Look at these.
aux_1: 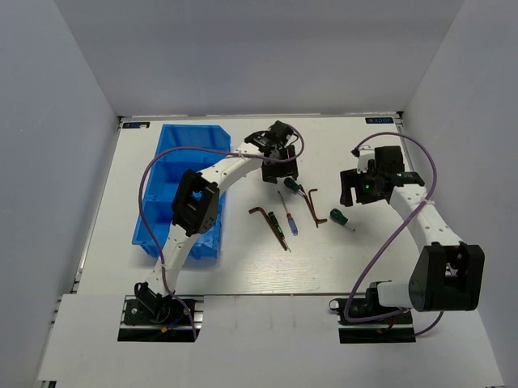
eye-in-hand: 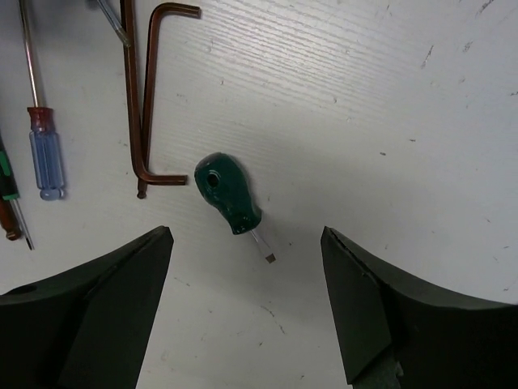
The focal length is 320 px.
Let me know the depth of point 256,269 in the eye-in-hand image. roughly 266 mm
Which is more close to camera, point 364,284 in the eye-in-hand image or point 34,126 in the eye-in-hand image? point 364,284 in the eye-in-hand image
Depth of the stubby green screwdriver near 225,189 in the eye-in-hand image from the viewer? roughly 218 mm
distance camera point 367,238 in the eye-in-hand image roughly 247 mm
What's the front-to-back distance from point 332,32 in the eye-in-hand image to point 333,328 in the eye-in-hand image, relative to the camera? roughly 65 mm
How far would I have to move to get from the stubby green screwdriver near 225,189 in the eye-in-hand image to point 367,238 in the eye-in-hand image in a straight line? roughly 118 mm
